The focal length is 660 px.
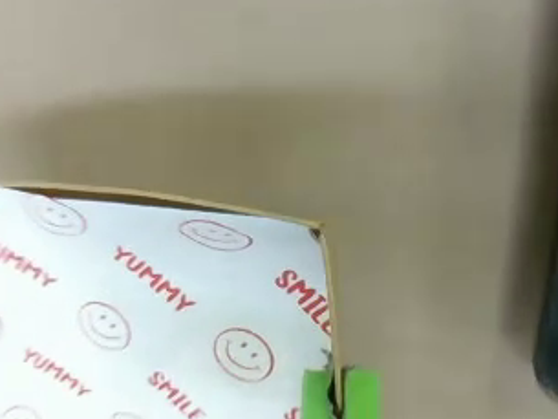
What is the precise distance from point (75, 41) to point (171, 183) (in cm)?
6.4

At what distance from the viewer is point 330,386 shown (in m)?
0.135

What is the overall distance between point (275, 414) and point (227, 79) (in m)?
0.117

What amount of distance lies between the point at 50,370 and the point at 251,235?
83mm

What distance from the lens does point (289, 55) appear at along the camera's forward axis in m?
0.224

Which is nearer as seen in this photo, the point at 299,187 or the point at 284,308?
the point at 284,308

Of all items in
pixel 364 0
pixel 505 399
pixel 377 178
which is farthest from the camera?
pixel 505 399

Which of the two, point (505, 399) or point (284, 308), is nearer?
point (284, 308)

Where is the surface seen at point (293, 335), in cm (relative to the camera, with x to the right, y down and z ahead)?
(0.3, 3.0, 15.6)

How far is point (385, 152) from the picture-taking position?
9.30 inches

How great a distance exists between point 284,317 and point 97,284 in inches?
1.93

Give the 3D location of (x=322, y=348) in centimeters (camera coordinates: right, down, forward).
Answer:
(1.0, 3.3, 15.5)

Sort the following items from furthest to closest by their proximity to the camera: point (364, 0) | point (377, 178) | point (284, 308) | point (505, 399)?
point (505, 399)
point (377, 178)
point (364, 0)
point (284, 308)

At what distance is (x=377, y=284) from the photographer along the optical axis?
25.8cm

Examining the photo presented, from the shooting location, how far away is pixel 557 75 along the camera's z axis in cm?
21.9

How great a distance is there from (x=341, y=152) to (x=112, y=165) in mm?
86

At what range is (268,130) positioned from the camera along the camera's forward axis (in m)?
0.236

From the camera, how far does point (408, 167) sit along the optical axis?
0.238 metres

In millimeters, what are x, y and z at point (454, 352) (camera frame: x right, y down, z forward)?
(74, 60, 269)

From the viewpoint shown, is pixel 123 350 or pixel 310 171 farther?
pixel 310 171

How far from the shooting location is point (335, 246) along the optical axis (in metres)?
0.252

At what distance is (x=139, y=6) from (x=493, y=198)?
0.479 ft

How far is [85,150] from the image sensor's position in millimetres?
243
